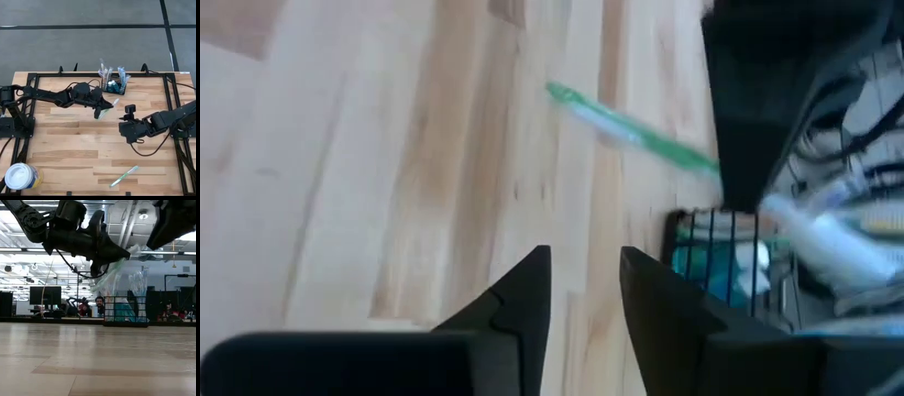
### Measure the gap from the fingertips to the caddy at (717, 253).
280 millimeters, roughly.

